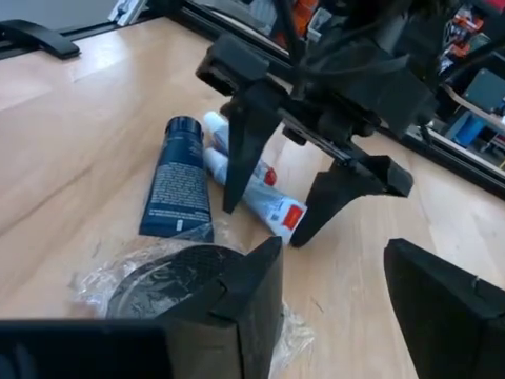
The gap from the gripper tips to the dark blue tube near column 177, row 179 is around 0.16 meters.
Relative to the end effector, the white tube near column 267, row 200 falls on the left.
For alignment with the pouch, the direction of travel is left.
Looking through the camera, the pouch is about 0.18 meters away.
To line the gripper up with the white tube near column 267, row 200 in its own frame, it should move 0.04 meters left and 0.04 meters down.
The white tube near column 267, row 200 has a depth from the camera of 0.25 meters.
